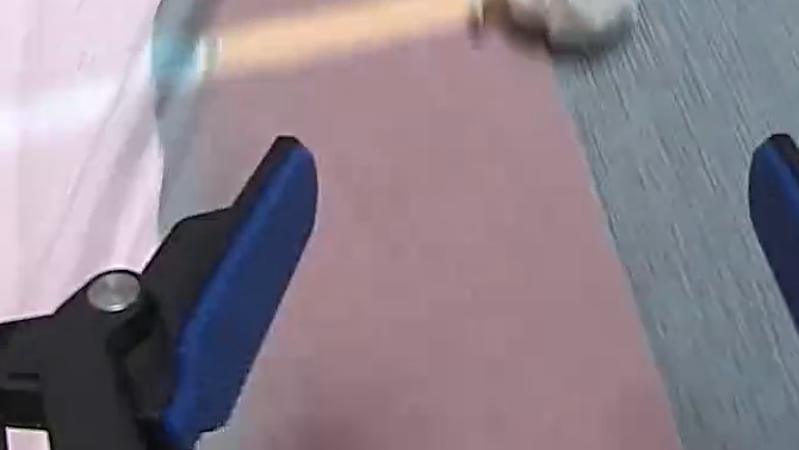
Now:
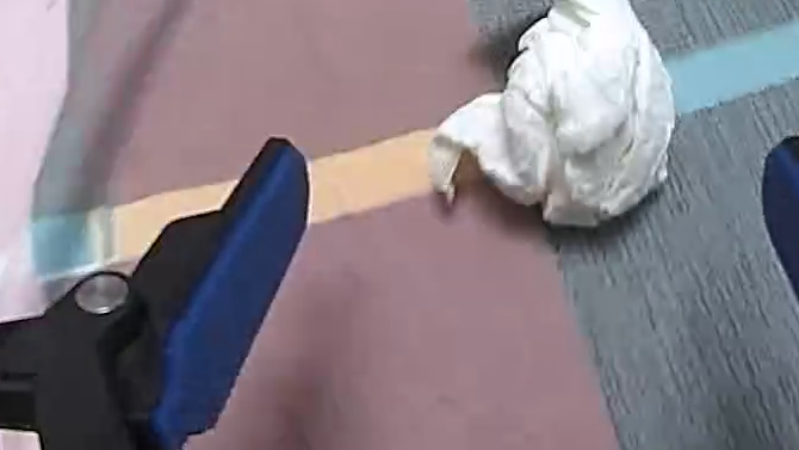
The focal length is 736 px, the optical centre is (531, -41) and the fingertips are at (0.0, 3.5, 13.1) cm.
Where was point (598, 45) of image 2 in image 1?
out of view
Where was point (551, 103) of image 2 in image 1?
out of view
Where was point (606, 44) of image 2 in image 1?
out of view
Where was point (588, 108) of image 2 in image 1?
out of view
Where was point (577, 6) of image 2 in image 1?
out of view
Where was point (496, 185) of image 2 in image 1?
[514, 11]
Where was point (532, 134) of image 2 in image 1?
out of view
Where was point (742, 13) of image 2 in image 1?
out of view
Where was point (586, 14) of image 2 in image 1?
out of view
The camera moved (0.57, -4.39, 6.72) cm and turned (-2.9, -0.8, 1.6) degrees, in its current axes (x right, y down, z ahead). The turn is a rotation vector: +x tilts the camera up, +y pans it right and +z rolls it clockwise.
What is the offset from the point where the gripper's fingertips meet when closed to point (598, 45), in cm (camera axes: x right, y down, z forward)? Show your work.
Same point in image 1: out of view, so can't triangulate
Depth by eye ≈ 14.8 cm
Right of the camera = (x − centre x) × depth ÷ focal length = (598 − 531) × 14.8 ÷ 736 = 1.3 cm
Down from the camera = (y − centre y) × depth ÷ focal length = (45 − (-41)) × 14.8 ÷ 736 = 1.7 cm
Offset = (right, down, depth) − fingertips = (1.3, 1.7, 14.8) − (0.0, 3.5, 13.1) = (1.3, -1.8, 1.7) cm
Is that point where the fingertips would close? no
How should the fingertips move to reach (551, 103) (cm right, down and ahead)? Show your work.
Same point in image 1: out of view, so can't triangulate
Depth by eye ≈ 14.2 cm
Right of the camera = (x − centre x) × depth ÷ focal length = (551 − 531) × 14.2 ÷ 736 = 0.4 cm
Down from the camera = (y − centre y) × depth ÷ focal length = (103 − (-41)) × 14.2 ÷ 736 = 2.8 cm
Offset = (right, down, depth) − fingertips = (0.4, 2.8, 14.2) − (0.0, 3.5, 13.1) = (0.4, -0.7, 1.1) cm
Is that point where the fingertips would close? maybe
